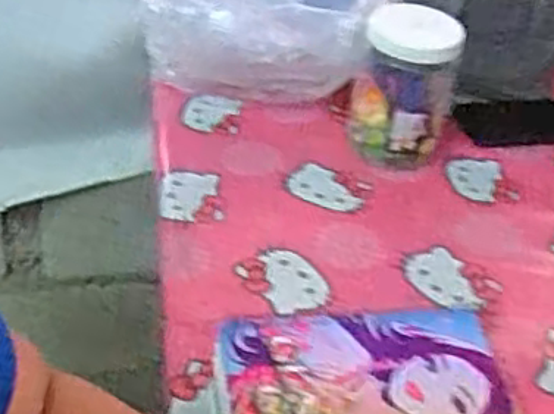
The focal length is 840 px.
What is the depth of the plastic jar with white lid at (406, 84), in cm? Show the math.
Opposite edges: (422, 4), (383, 165)
True size ≈ 18.1 cm
Size in the image = sqrt((422 - 383)^2 + (165 - 4)^2) = 166 px
Depth = focal length * true size / size in the image = 840 * 18.1 / 166 = 91.6 cm
